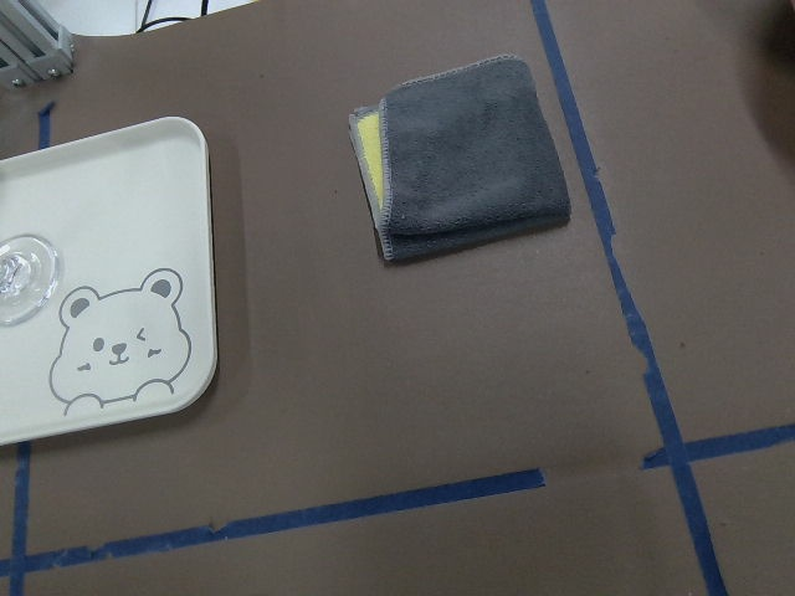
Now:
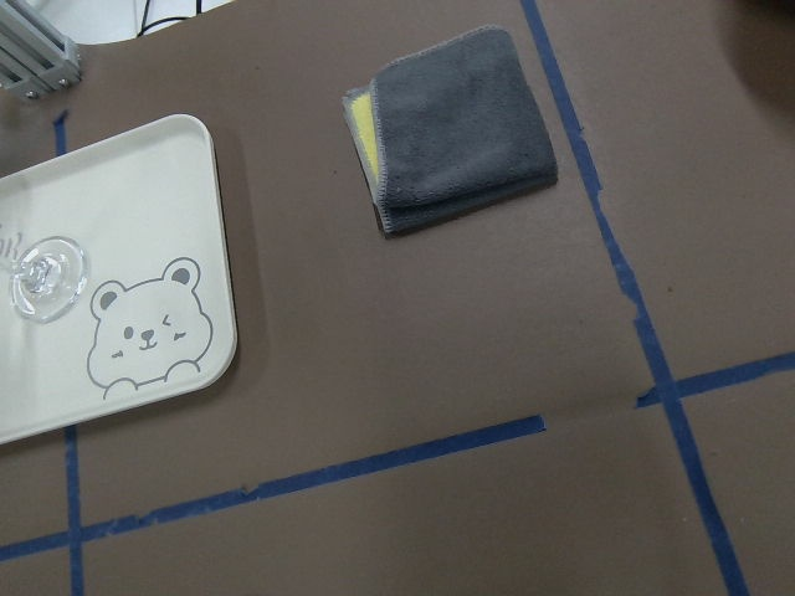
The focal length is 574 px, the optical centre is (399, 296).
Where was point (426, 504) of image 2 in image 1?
[410, 558]
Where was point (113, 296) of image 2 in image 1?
[85, 303]
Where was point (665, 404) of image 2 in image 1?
[673, 467]
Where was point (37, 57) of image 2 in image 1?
[28, 44]
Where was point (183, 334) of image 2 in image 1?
[158, 351]
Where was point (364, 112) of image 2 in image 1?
[371, 132]
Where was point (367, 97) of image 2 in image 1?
[375, 117]
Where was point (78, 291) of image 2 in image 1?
[48, 294]
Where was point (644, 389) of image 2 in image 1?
[651, 449]
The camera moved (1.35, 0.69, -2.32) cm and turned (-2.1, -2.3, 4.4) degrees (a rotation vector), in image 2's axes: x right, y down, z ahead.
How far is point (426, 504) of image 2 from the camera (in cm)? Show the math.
Same point in image 1: (410, 558)
Lens distortion: small
Corrected for the turn = (410, 558) rotated by (2.1, 2.3, -4.4) degrees = (452, 531)
Parallax in y = 531 − 504 = 27 px
Pixels from centre = 531 − 296 = 235 px
Depth = (focal length × move down − pixels from centre × move ahead) / parallax = (574 × 0.69 − 235 × (-2.32)) / 27 = (396.06 − (-545.2)) / 27 = 941.26 / 27 = 34.9 cm
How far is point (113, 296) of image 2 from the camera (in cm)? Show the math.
Same point in image 1: (85, 303)
Lens distortion: small
Corrected for the turn = (85, 303) rotated by (2.1, 2.3, -4.4) degrees = (115, 305)
Parallax in y = 305 − 296 = 9 px, too small to triangulate
Depth by eye ≈ 43.6 cm
